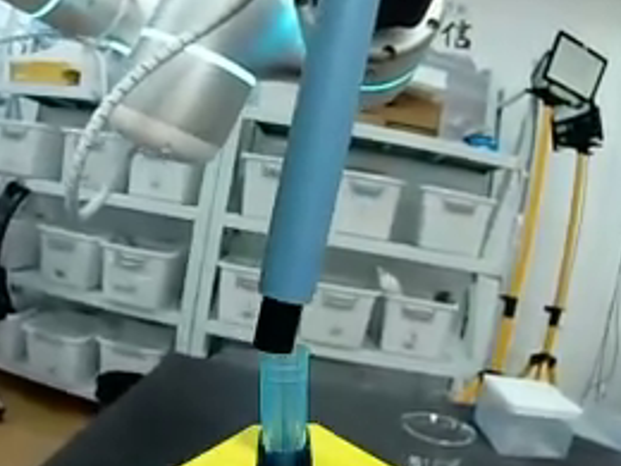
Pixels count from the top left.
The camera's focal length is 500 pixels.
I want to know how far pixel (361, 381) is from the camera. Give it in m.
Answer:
about 2.133 m
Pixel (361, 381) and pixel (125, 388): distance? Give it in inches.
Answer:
about 39.4 in
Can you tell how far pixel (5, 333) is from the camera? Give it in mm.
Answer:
about 1933 mm
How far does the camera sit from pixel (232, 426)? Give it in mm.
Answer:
about 507 mm
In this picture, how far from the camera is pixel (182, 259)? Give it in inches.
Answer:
about 77.9 in
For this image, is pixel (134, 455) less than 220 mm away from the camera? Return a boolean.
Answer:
false
